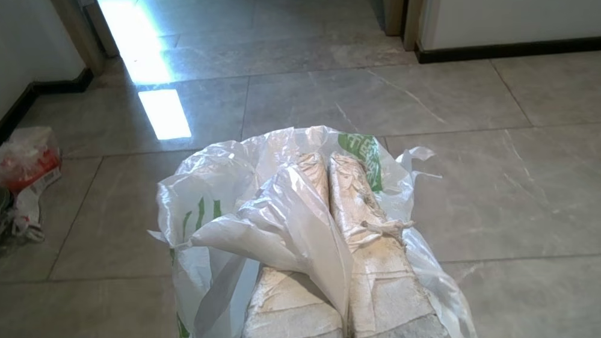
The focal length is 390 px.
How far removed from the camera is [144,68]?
1.480 m

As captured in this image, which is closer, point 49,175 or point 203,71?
point 49,175

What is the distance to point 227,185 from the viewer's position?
0.792ft

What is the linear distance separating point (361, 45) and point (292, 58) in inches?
10.37

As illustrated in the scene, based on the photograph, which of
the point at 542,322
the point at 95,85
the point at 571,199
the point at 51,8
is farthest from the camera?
the point at 95,85

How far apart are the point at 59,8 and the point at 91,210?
751 mm

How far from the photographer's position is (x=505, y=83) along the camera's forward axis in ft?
4.090

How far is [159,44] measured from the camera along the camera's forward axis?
1610 millimetres

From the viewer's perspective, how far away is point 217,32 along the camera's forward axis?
1649 mm

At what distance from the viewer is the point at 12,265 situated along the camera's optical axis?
0.878m

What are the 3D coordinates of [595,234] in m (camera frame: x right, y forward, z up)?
(0.636, 0.836, -0.143)

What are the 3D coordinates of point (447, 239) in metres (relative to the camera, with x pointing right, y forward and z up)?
(0.322, 0.852, -0.155)

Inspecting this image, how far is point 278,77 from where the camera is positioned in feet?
4.463

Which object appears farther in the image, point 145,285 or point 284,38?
point 284,38

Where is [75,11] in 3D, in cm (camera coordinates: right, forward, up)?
(-78.3, 133.9, 54.6)

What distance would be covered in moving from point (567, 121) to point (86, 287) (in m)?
1.312

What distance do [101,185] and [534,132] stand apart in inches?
47.22

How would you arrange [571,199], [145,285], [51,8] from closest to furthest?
[145,285] → [571,199] → [51,8]

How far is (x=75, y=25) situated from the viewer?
1.340 meters

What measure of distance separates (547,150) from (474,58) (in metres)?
0.466

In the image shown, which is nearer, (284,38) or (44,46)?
(44,46)

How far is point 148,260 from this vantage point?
86.1 cm

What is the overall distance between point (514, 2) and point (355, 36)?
1.773 ft
